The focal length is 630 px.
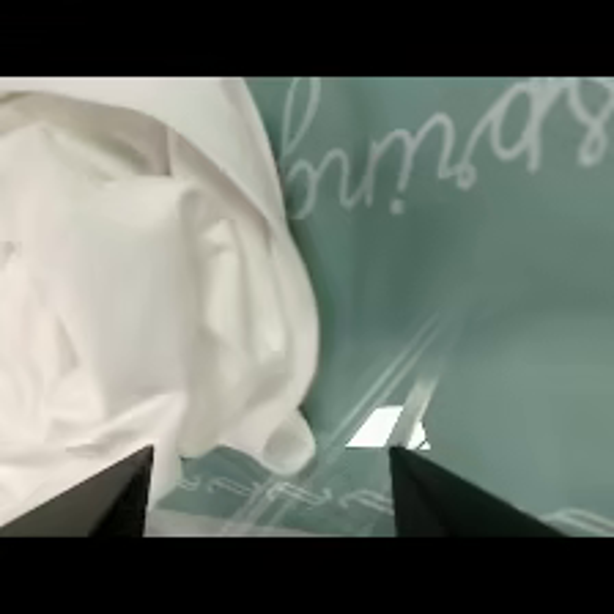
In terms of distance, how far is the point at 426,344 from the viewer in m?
0.19

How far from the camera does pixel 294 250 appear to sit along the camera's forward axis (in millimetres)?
194

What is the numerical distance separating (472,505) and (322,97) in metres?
0.11

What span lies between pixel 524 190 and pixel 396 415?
85 mm

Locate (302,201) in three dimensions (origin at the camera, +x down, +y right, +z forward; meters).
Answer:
(-0.042, 0.011, 0.187)

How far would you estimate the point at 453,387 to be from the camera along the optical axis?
18.8 centimetres

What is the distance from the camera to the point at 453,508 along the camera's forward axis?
14.8 cm

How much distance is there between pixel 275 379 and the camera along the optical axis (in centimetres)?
21.6

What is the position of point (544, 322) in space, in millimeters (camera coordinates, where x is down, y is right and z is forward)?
(-5, 71, 162)

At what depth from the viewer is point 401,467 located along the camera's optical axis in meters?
0.18

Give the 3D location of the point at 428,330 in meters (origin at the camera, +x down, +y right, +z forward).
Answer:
(-0.003, 0.047, 0.183)

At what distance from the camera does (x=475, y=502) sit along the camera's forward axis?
149mm

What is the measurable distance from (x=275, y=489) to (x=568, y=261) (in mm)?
154

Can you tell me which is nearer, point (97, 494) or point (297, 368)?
point (97, 494)

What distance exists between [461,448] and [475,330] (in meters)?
0.04

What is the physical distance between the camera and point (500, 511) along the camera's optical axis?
144 millimetres

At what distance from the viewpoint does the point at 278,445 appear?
0.777 ft

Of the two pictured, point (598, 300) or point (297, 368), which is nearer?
point (598, 300)

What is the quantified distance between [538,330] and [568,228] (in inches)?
1.12

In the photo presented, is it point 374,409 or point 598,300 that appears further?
point 374,409

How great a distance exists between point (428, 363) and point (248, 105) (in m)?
0.09
